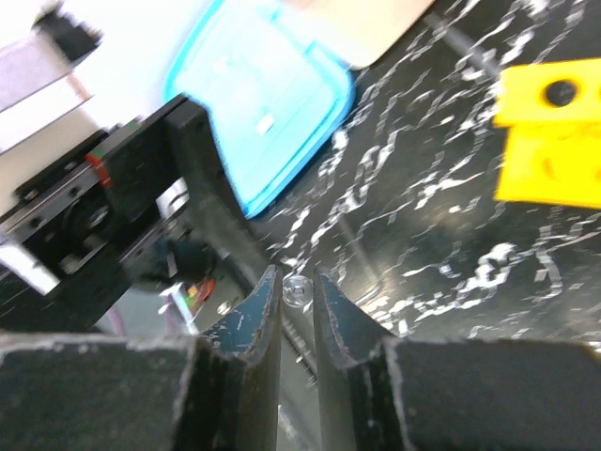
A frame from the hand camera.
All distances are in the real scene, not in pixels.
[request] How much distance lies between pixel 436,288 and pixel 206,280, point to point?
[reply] approx. 31.9 centimetres
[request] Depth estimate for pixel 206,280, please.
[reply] approx. 52.5 centimetres
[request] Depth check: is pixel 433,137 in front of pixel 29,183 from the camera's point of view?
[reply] nope
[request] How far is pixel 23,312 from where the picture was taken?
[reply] approx. 16.0 centimetres
